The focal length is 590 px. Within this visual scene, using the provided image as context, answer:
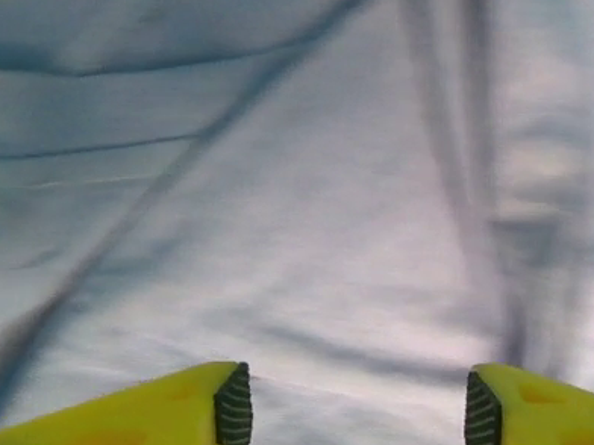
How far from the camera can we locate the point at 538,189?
168 millimetres

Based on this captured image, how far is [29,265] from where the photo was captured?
0.135 m

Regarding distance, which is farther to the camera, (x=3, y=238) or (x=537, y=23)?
(x=537, y=23)

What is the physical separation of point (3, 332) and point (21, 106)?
50 mm

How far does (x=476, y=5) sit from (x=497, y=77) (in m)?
0.021

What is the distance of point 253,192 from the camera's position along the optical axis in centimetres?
14.4

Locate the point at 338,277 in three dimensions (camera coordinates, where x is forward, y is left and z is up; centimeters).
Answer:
(15.8, -1.1, -1.4)

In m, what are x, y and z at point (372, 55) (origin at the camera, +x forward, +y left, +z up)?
(0.143, -0.019, 0.041)

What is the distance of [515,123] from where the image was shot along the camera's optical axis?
0.160 metres

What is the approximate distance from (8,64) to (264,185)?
0.197 ft

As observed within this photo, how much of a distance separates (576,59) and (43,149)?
5.54 inches

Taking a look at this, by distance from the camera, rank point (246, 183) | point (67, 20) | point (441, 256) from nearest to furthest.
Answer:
point (67, 20), point (246, 183), point (441, 256)

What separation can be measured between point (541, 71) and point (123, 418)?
139 millimetres

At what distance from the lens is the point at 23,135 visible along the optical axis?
0.415 ft

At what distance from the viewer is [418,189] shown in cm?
15.7

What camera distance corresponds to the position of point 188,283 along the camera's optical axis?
146 mm

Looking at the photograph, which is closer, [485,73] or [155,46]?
[155,46]

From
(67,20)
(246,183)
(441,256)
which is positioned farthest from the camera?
(441,256)

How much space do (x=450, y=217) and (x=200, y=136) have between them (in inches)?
2.84

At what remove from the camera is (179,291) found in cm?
14.6

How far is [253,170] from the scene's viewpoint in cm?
14.3

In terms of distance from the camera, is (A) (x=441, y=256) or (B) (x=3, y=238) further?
(A) (x=441, y=256)

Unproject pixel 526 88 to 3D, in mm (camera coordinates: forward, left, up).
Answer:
(158, -64, 37)
